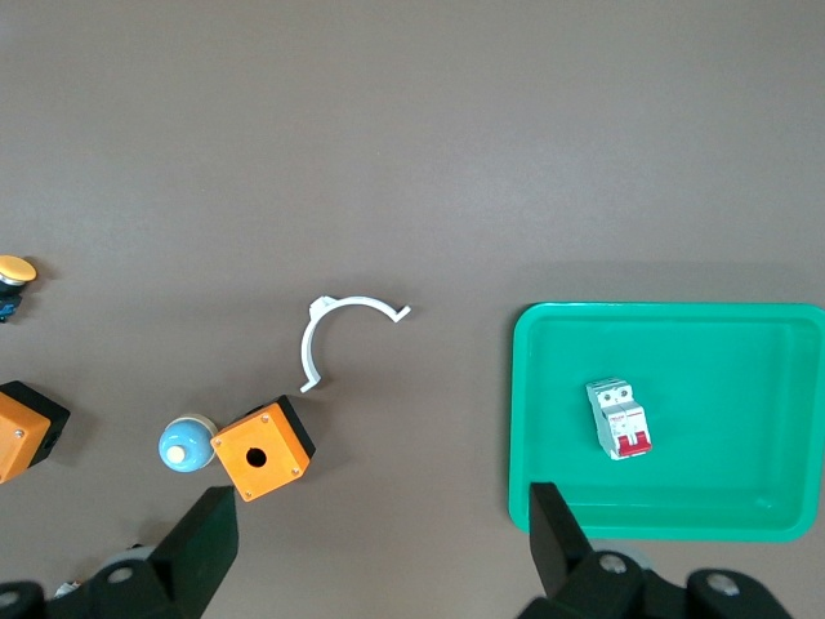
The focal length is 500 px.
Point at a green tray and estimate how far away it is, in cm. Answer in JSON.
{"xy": [726, 377], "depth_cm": 54.8}
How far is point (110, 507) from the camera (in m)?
0.61
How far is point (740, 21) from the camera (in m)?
0.50
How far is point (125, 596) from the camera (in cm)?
9.6
